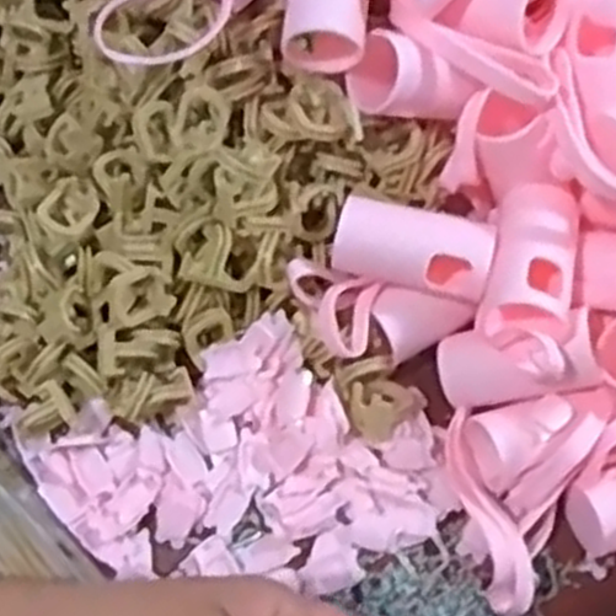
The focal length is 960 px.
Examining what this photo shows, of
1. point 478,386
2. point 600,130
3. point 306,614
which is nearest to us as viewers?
point 306,614

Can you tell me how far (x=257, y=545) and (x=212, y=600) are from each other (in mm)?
88

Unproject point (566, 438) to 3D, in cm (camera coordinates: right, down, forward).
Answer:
(9.9, 5.0, 37.9)

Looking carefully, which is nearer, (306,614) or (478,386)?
(306,614)

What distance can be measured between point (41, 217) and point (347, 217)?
12.8 centimetres

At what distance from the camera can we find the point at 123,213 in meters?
0.41

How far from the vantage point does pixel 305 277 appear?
1.311 feet

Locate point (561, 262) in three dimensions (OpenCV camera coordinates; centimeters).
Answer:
(9.6, -1.7, 37.3)

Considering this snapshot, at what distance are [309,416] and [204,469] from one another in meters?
0.05

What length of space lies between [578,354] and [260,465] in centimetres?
13.3

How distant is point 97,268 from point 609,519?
22.7 cm

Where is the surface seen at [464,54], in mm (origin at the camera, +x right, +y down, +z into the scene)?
(59, -96, 370)

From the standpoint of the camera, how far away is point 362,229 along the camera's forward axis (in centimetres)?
39.4

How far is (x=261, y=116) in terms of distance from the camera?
1.270 feet

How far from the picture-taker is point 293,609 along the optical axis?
1.021ft

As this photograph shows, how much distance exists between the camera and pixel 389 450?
0.40 metres

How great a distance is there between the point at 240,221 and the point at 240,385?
0.07m

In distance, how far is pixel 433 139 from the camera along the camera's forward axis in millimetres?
403

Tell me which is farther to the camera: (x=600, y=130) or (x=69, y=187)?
(x=69, y=187)

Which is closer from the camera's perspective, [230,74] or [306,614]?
[306,614]

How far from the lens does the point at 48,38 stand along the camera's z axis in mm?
418

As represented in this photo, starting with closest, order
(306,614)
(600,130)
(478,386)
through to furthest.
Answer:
1. (306,614)
2. (600,130)
3. (478,386)

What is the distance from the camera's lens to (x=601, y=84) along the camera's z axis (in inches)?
14.88
